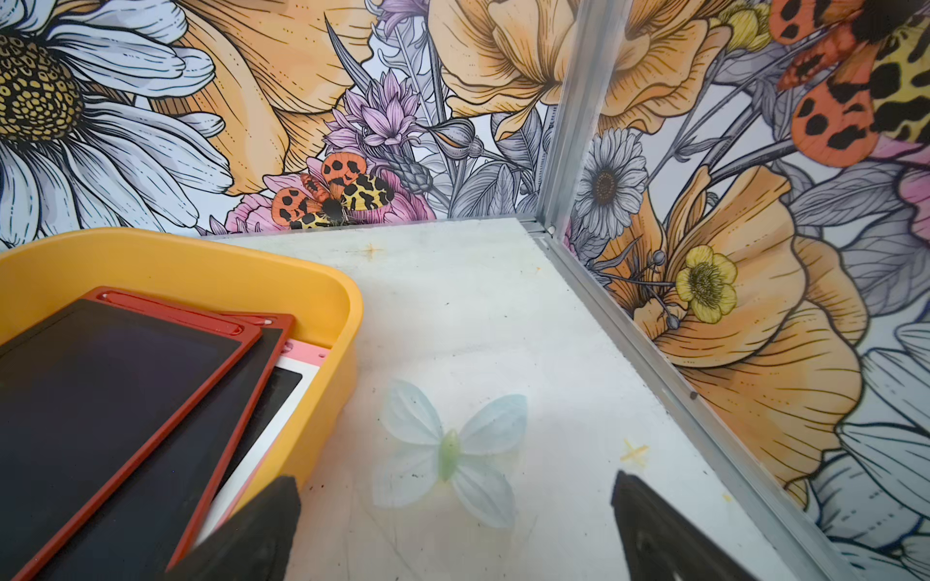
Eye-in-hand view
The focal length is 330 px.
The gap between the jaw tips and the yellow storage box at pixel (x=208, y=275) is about 0.255 metres.
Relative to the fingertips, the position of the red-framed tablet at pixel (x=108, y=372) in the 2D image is higher.
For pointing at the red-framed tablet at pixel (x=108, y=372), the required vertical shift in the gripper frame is down.
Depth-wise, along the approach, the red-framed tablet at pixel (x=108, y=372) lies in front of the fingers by 0.107 metres.
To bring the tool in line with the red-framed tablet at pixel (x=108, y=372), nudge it left.
